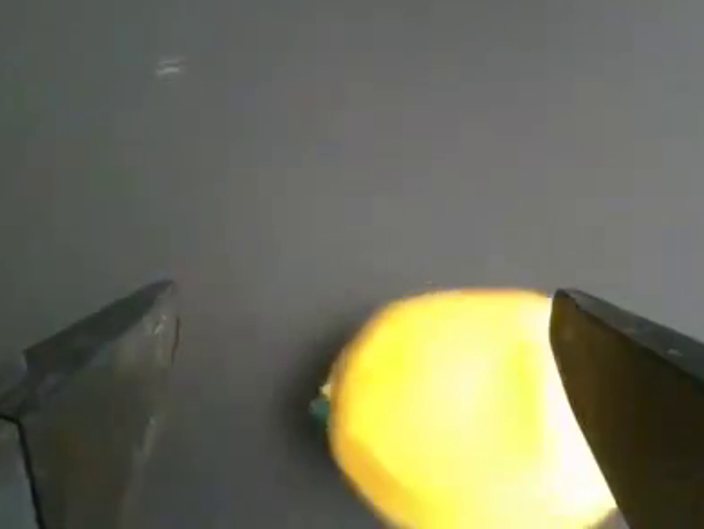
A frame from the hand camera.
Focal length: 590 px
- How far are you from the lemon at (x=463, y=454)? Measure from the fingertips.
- 4.5 centimeters
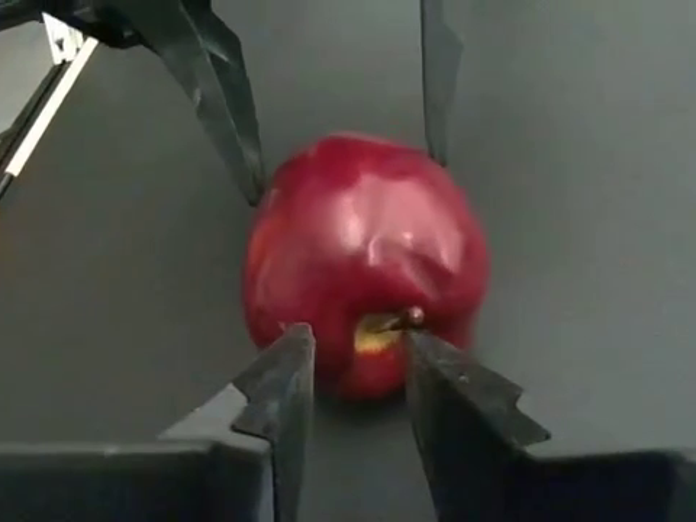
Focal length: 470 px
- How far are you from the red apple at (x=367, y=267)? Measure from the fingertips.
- 1.8 centimeters
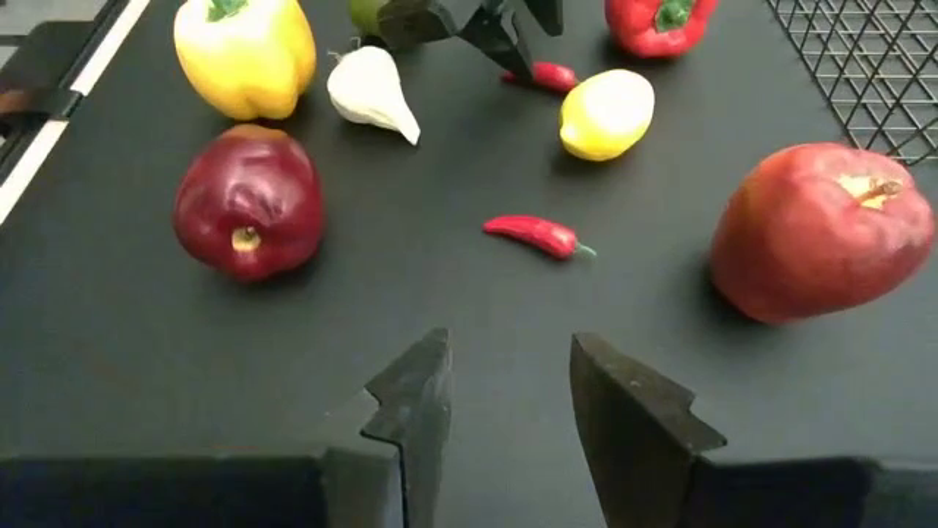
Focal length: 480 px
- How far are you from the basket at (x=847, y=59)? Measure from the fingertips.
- 39.5 centimeters
